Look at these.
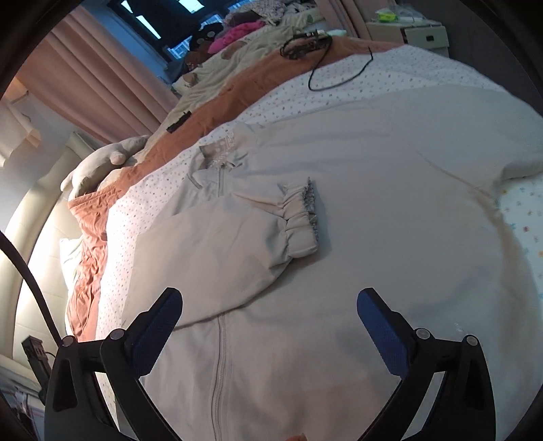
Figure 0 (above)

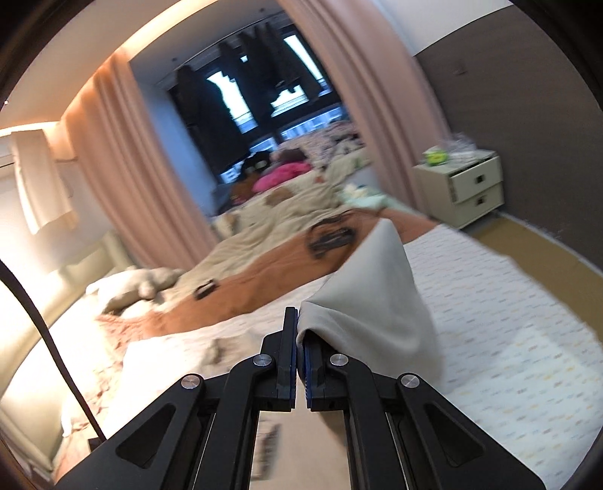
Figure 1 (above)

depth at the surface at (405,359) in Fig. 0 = 2.3 in.
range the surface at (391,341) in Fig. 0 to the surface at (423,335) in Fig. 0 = 0.6 in.
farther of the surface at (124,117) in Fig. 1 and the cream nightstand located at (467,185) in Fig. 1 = The surface at (124,117) in Fig. 1.
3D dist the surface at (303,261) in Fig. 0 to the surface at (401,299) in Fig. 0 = 5.4 in.
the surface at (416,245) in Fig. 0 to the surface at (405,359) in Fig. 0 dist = 7.5 in.
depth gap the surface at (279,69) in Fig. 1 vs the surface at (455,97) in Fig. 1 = 18.2 in.
